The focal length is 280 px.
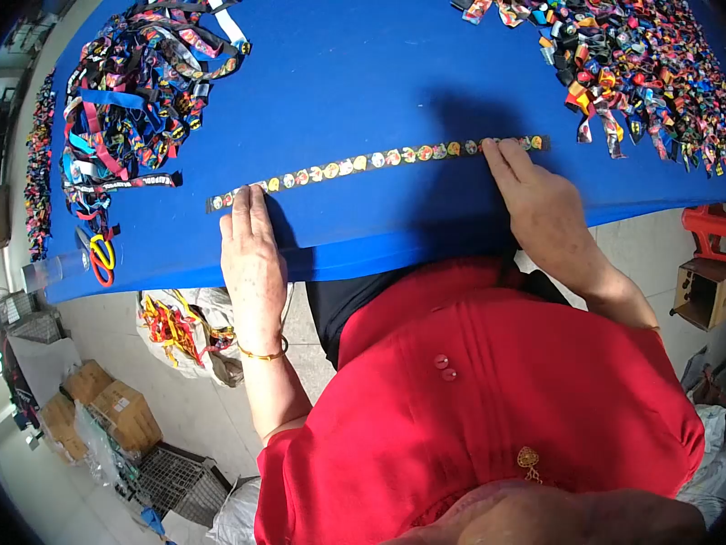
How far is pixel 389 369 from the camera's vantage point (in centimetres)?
22.7

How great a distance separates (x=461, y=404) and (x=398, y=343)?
0.259ft

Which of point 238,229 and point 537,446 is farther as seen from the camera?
point 238,229

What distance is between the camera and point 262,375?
0.32 metres

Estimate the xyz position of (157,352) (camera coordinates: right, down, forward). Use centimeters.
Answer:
(-108.2, 42.6, 113.0)

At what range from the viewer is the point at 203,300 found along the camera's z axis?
0.94m

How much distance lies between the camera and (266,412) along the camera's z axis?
337mm

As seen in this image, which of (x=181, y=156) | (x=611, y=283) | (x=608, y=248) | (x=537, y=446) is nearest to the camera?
(x=537, y=446)

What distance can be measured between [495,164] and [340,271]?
26.2 cm

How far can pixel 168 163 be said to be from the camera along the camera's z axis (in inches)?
12.83

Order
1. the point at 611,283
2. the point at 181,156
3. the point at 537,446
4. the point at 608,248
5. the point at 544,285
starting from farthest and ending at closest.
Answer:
the point at 608,248, the point at 544,285, the point at 181,156, the point at 611,283, the point at 537,446

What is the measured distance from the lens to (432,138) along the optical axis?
0.28m

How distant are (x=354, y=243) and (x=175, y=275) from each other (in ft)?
0.95

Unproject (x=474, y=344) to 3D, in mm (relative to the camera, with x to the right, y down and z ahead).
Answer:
(91, 60, 212)

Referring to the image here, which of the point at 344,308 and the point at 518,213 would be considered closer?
the point at 518,213

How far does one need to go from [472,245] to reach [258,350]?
31.9 centimetres

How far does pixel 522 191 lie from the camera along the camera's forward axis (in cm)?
22.4

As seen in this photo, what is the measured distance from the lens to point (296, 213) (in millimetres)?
322

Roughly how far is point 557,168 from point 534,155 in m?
0.04

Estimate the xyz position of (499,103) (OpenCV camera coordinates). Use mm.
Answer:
(161, -199, 256)

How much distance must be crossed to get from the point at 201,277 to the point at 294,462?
28.7 centimetres

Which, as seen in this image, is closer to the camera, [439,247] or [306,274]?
[439,247]

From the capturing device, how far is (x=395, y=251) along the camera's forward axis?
0.39 meters
